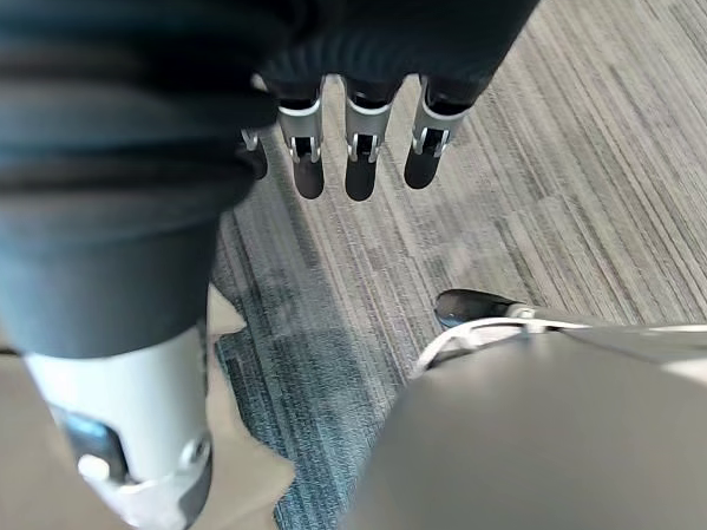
**Between the point at (71, 426) and the point at (685, 488), which is further from where the shot was taken?
A) the point at (71, 426)
B) the point at (685, 488)**
B

**What distance is there between the point at (685, 488) and the point at (71, 426)?
A) 3.4 centimeters
B) 14.8 centimeters
C) 7.0 centimeters**
B

**Estimate, in the real 3D scene, the distance from the point at (531, 414) to the point at (499, 490).
A) 6.1 centimeters
B) 3.5 centimeters**
B

**In this picture, how far from the camera is the point at (499, 490)?
A) 2.4 centimeters
B) 1.2 centimeters
C) 10.3 centimeters
D) 5.0 centimeters**
C

**The point at (531, 414) vs the point at (548, 136): is the first one nearer the camera?
A) No
B) Yes**
B

**Assess if the point at (128, 141) is at a larger distance from the camera than the point at (569, 378).
A) Yes
B) No**
B

